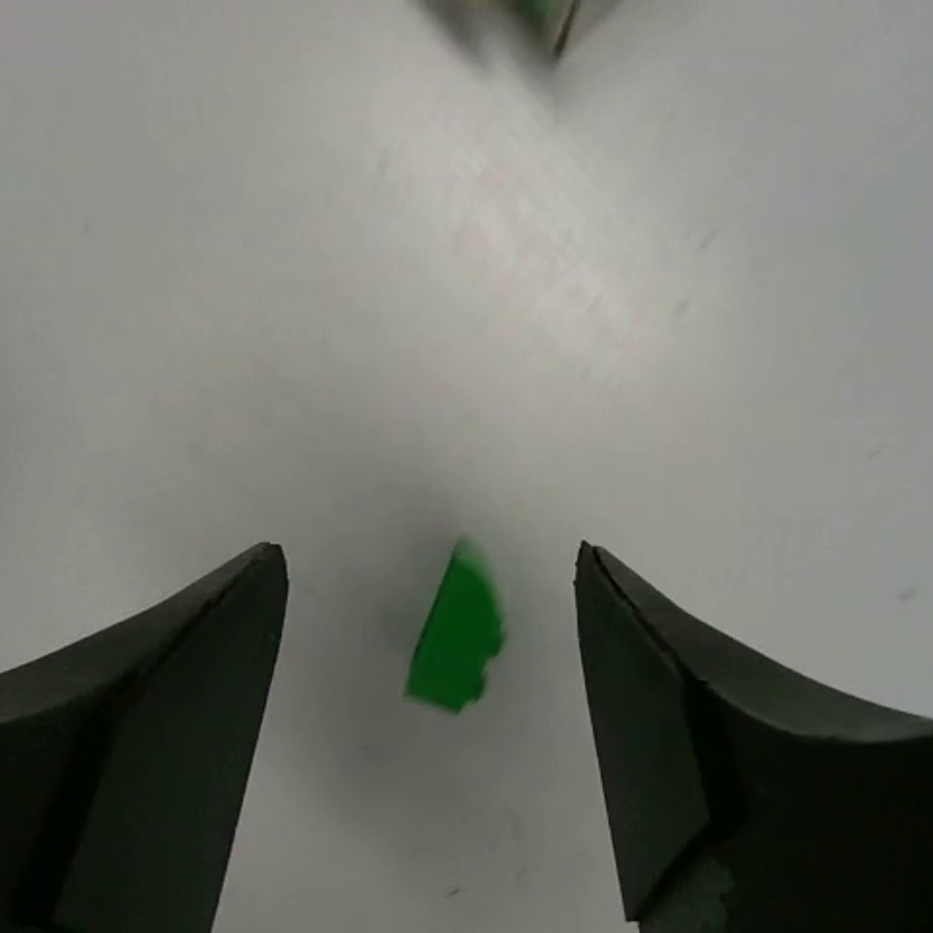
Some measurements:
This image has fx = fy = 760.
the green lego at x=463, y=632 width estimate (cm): 2.6
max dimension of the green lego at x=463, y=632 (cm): 4.5
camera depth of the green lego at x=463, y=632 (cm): 24.0
